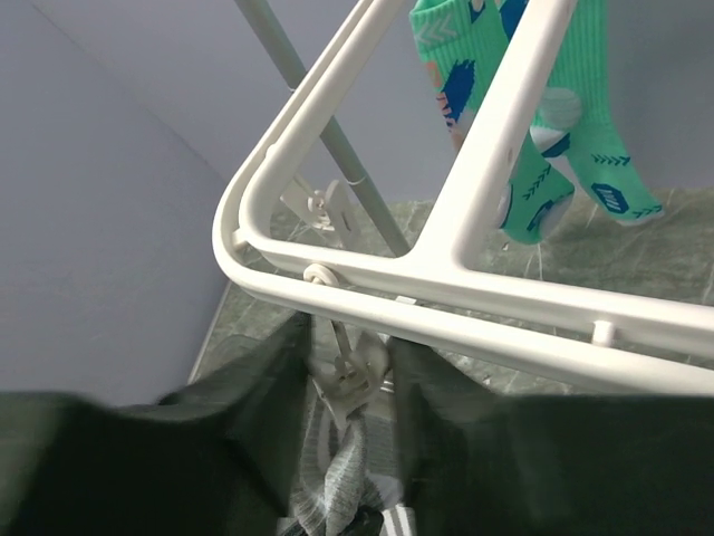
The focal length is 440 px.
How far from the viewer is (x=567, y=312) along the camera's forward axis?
101 mm

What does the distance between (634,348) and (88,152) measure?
768 mm

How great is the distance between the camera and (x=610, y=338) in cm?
9.5

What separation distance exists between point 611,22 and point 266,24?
0.334m

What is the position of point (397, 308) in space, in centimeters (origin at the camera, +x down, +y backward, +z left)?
(1.2, -11.7, -0.9)

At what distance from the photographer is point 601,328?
0.316ft

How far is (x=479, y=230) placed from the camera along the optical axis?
131 mm

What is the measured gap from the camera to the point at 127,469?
44mm

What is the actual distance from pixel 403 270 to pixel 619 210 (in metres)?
0.486

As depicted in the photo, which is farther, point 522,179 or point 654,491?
point 522,179

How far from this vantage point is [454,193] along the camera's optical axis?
0.137m

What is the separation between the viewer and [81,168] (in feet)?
2.148

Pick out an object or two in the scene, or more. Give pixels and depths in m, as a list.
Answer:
- small white clip [351,377]: 0.145 m

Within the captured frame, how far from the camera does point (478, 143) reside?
14.5cm

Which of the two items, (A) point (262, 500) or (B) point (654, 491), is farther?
(A) point (262, 500)

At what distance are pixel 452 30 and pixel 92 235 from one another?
613 mm

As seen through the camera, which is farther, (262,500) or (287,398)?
(287,398)

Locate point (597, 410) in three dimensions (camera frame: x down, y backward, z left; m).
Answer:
(0.011, -0.033, -0.017)
